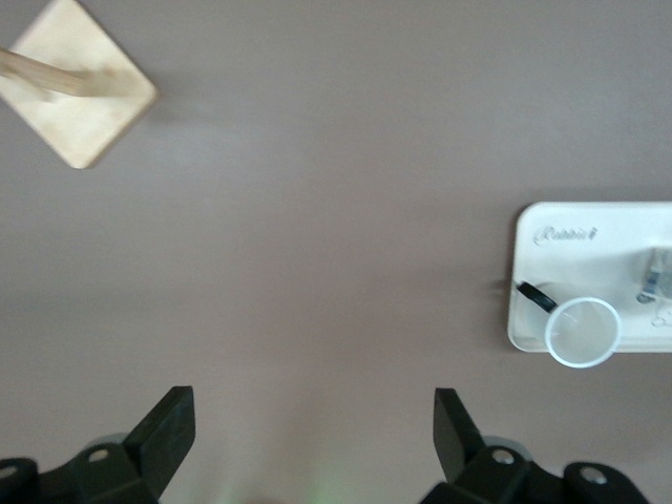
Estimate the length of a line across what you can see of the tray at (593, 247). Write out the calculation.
Physical span ≈ 19.2 cm
Opposite edges: (512, 276), (644, 276)
Span in the image = 644 − 512 = 132 px
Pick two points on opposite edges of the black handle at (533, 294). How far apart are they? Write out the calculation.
Physical span ≈ 5.2 cm
Opposite edges: (520, 284), (553, 308)
Span in the image = √((553 − 520)² + (308 − 284)²) = 41 px
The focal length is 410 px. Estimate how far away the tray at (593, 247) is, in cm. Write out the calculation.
Distance = focal length × physical span / span in the image = 410 × 19.2 / 132 = 59.6 cm
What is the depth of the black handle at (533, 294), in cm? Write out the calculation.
Distance = focal length × physical span / span in the image = 410 × 5.2 / 41 = 52.0 cm
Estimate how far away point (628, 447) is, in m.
0.647
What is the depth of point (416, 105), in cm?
54.3
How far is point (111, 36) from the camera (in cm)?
53.0
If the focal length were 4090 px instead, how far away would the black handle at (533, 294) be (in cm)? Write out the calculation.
Distance = focal length × physical span / span in the image = 4090 × 5.2 / 41 = 518.7 cm
